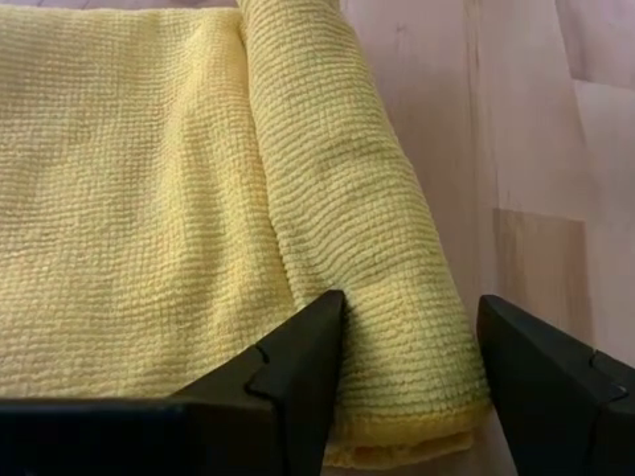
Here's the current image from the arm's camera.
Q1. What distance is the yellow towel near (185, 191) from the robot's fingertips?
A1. 78 millimetres

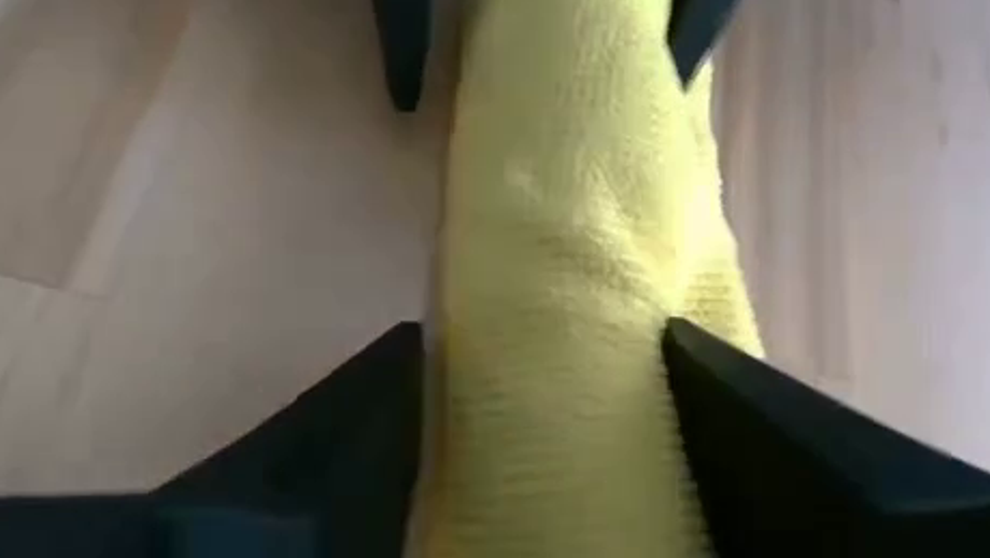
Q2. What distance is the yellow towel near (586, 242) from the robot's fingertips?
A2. 23 millimetres

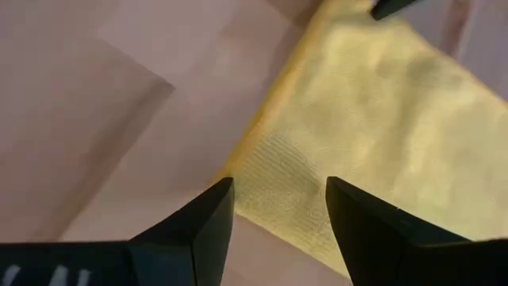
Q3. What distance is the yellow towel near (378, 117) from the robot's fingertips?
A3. 73 millimetres

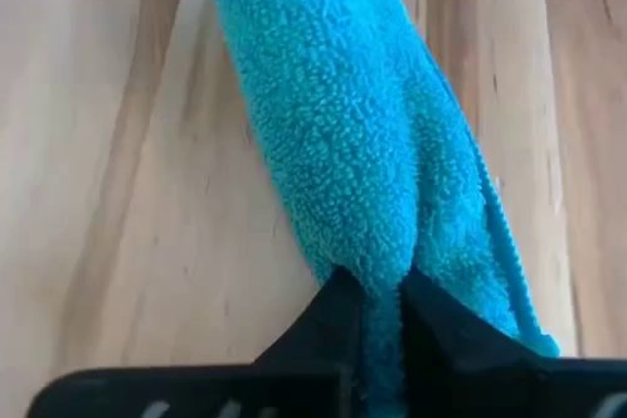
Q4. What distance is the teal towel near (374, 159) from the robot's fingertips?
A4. 33 millimetres

